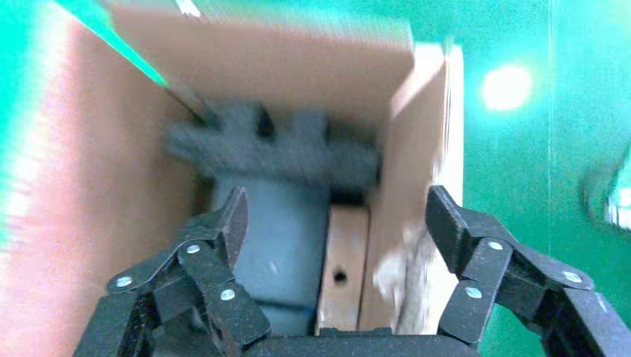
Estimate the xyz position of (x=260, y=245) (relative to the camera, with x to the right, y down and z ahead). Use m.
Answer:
(-0.076, 0.084, 0.431)

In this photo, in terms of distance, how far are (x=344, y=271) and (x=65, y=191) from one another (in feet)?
1.06

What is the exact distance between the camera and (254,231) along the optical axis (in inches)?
17.06

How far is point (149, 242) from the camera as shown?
1.307 ft

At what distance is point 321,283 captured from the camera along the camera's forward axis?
0.44 meters

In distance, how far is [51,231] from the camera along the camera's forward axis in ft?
0.92

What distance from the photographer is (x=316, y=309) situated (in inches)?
16.95

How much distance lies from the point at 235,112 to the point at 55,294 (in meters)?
0.26

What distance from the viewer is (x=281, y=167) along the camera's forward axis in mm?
410

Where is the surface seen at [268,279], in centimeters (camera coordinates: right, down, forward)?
(-6.4, 12.7, 42.4)

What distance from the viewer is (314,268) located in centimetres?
43.2

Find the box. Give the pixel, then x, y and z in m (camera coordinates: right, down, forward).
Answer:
(341,268), at (0.033, 0.117, 0.438)

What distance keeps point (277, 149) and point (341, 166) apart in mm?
84

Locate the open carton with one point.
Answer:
(97, 179)

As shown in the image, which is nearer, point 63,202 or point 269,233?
point 63,202

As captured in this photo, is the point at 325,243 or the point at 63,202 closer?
the point at 63,202

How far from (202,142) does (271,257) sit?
0.566 ft

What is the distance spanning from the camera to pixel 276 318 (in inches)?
16.21
